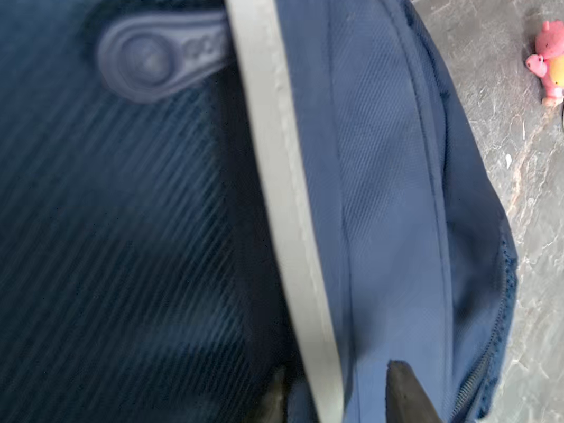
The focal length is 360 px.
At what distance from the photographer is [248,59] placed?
6.7 centimetres

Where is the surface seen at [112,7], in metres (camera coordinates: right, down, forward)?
(-0.026, -0.030, 0.059)

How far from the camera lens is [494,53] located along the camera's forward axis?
25.4 cm

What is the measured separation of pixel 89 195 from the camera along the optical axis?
0.212 feet

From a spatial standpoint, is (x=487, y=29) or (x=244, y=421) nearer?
(x=244, y=421)

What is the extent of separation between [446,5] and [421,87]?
17.3 cm

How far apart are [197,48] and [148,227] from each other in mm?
32

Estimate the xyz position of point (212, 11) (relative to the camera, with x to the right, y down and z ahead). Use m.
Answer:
(-0.012, -0.034, 0.065)

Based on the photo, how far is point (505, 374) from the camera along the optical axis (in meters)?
0.275

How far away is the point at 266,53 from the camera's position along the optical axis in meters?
0.069

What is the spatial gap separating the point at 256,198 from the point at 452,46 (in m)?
0.227

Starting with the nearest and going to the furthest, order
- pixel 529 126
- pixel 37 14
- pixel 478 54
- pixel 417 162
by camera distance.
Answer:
pixel 37 14 → pixel 417 162 → pixel 478 54 → pixel 529 126

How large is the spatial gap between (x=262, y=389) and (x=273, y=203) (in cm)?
4.2

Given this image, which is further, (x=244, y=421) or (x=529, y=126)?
(x=529, y=126)

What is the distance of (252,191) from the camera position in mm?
81

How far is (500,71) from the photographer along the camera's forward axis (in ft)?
0.846

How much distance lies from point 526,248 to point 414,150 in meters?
0.247

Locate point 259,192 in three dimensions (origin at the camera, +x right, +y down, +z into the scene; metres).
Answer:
(-0.005, -0.004, 0.081)

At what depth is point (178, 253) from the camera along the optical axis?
0.074 metres

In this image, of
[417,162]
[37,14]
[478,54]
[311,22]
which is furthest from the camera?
[478,54]

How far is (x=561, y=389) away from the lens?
0.315 m

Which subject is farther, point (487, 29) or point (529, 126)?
point (529, 126)

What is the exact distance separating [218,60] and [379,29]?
0.178ft
